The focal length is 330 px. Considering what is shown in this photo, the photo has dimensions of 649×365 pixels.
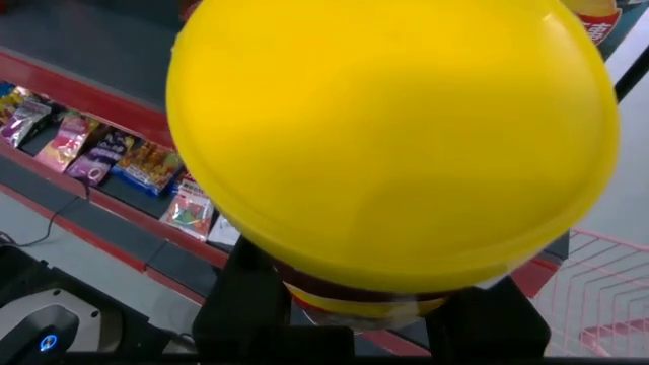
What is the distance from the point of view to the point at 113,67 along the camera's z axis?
0.426 m

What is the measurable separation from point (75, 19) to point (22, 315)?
42.0 centimetres

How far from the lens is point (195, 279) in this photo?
1.102 metres

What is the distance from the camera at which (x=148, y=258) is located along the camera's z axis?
1.140 m

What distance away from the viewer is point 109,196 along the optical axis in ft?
2.645

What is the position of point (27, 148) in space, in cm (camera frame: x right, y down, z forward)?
(-81.8, -9.8, 92.2)

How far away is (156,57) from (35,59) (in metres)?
0.160

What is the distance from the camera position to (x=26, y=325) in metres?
0.370

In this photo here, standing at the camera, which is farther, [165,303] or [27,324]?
[165,303]

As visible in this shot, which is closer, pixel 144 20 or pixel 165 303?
pixel 144 20

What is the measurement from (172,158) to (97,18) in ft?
1.235

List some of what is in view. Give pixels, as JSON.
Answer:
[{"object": "held can", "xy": [394, 142]}]

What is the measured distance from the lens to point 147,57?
1.438 feet

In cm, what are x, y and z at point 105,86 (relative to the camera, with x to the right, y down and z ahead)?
(-26.2, -11.7, 40.0)

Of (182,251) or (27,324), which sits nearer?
(27,324)

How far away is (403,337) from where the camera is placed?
625mm

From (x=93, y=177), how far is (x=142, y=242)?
1.345ft

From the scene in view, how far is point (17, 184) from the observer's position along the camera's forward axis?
1.311 metres
